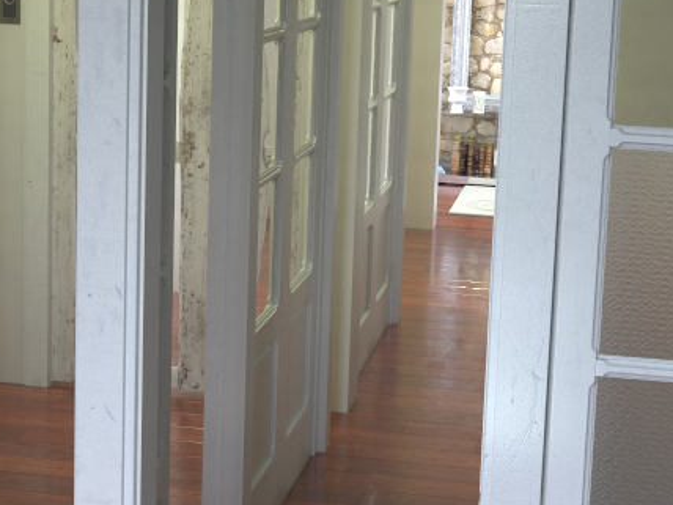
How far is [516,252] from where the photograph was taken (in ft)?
8.37

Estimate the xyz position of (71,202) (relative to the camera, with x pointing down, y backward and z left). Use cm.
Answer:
(-21, -579, 108)

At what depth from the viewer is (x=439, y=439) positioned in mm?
5461

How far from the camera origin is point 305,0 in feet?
17.6

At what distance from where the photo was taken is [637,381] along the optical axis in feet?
8.48

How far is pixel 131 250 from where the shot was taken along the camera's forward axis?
2712 mm

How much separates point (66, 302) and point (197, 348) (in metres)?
0.58

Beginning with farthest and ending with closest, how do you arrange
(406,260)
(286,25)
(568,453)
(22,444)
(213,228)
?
1. (406,260)
2. (22,444)
3. (286,25)
4. (213,228)
5. (568,453)

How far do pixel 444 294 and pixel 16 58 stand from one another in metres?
2.84

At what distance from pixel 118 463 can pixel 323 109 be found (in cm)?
239

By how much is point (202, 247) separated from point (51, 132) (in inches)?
30.3

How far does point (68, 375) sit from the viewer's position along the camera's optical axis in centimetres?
597

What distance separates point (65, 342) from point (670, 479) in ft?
12.3

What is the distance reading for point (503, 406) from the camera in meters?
2.62

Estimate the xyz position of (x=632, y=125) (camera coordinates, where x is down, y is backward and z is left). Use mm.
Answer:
(-229, -2481, -536)

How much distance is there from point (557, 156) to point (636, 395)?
18.8 inches

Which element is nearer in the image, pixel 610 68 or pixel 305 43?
pixel 610 68

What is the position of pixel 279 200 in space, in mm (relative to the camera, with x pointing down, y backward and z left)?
(-167, -4454, 181)

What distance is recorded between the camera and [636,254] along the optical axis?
2533mm

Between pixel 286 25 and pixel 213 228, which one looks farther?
pixel 286 25

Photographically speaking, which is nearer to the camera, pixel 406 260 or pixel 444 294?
pixel 444 294

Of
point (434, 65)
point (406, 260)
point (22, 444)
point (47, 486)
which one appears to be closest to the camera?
point (47, 486)

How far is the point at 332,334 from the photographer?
5.27 metres
